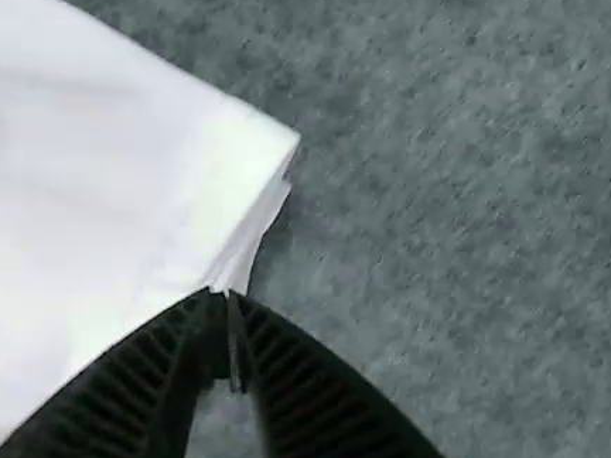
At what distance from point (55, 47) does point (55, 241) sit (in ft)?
0.172

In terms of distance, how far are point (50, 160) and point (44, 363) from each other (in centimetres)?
6.0

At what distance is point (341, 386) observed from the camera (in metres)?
0.103

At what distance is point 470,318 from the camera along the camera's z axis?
0.212 meters

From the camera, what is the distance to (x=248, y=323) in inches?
4.76

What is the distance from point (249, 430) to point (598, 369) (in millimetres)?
121

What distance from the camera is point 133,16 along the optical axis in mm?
166

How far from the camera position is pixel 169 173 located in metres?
0.177

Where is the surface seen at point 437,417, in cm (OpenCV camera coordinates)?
(4.4, 6.3, 21.9)

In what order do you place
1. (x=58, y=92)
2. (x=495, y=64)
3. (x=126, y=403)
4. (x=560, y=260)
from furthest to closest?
(x=560, y=260) > (x=495, y=64) > (x=58, y=92) > (x=126, y=403)

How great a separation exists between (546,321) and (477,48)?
9.2 centimetres

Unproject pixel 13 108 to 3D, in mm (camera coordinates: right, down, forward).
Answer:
(-77, -32, 165)

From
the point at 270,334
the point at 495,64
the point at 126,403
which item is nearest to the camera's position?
the point at 126,403

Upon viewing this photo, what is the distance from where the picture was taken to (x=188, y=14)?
0.554 ft

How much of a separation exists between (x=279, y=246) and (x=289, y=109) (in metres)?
0.040

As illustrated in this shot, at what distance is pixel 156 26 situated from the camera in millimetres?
168

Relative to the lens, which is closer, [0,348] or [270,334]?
[270,334]

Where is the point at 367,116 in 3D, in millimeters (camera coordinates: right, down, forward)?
(17, -32, 187)

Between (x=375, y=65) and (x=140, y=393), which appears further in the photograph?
(x=375, y=65)

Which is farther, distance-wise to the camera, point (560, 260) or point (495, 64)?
point (560, 260)

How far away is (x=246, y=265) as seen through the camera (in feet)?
0.612

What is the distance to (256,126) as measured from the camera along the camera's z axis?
17.9cm

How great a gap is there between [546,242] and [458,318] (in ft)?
0.119
